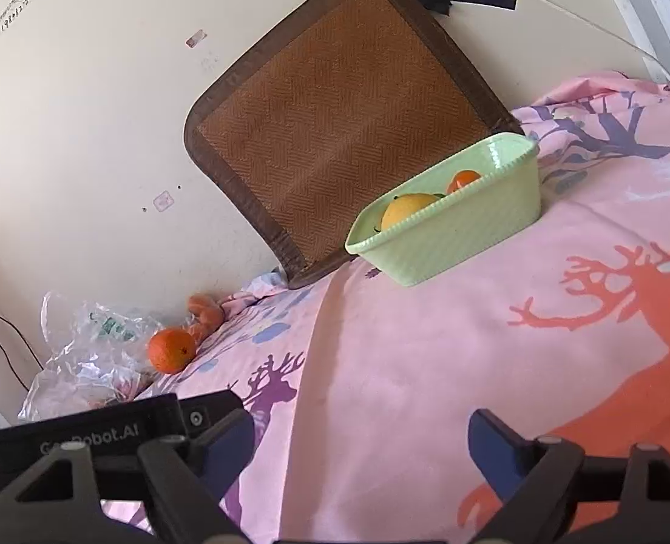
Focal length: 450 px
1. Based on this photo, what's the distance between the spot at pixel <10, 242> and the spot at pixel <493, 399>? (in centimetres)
Just about 94.8 centimetres.
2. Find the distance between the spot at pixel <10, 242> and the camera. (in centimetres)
That's 76.4 centimetres.
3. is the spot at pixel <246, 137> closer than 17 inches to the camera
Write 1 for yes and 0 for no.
0
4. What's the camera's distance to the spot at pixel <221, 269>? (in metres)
It's about 0.728 metres away.
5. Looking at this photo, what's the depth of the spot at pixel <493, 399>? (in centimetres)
Close to 19.8 centimetres.
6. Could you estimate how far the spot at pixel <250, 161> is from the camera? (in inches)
It's 25.2 inches away.
